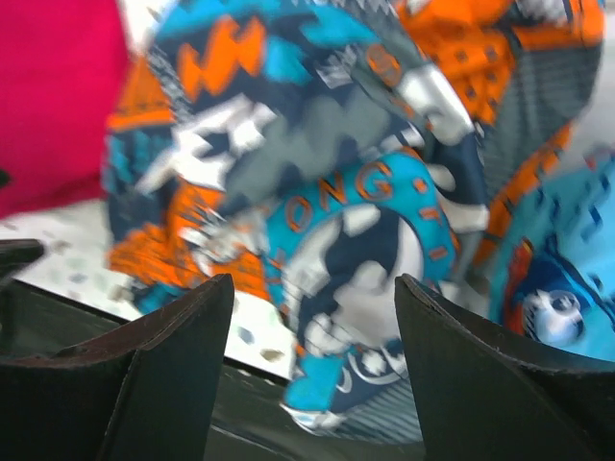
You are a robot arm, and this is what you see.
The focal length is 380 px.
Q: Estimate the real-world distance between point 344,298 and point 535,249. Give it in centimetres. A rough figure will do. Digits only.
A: 9
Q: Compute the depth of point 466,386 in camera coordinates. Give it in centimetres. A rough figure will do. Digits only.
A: 8
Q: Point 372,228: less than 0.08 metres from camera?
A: no
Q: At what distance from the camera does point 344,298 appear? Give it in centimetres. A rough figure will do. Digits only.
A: 20
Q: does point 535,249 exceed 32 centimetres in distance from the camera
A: no
